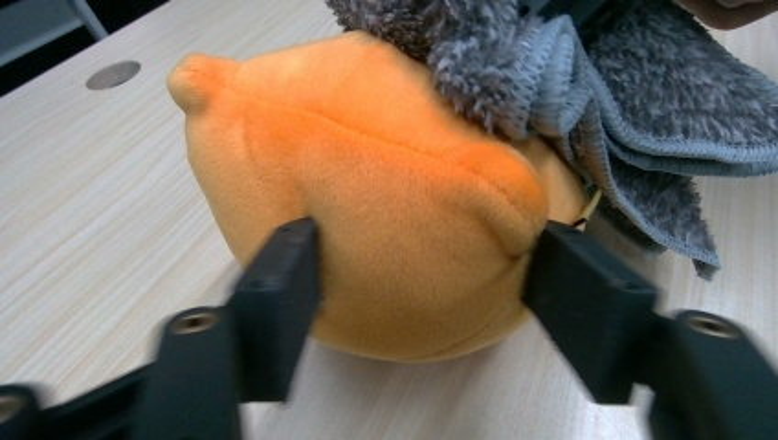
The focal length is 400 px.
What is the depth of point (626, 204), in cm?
12.9
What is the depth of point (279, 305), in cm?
6.7
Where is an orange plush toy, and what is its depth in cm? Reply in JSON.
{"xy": [327, 138], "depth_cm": 9.1}
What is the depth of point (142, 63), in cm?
37.7
